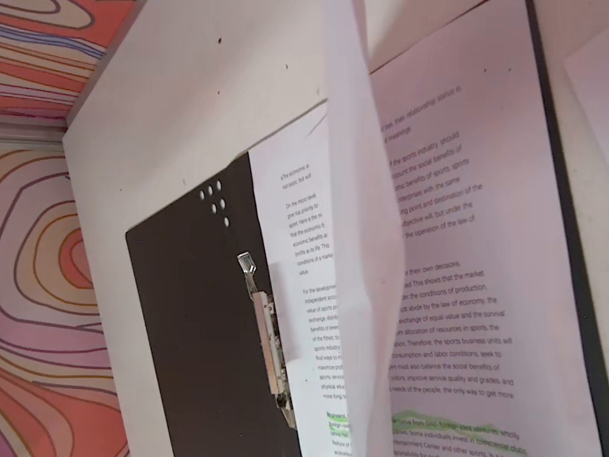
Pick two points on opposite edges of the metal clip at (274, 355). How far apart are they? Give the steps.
Actual size ≈ 13.4 cm
Edges: (248, 253), (293, 428)
Size in pixels = sqrt((293 - 248)^2 + (428 - 253)^2) = 181 px
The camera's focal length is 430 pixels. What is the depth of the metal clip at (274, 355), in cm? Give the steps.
Distance = focal length * actual size / size in pixels = 430 * 13.4 / 181 = 31.8 cm
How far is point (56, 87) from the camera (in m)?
0.577
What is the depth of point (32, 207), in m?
0.647
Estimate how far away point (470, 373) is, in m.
0.227
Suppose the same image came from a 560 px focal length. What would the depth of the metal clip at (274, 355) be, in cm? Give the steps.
Distance = focal length * actual size / size in pixels = 560 * 13.4 / 181 = 41.5 cm
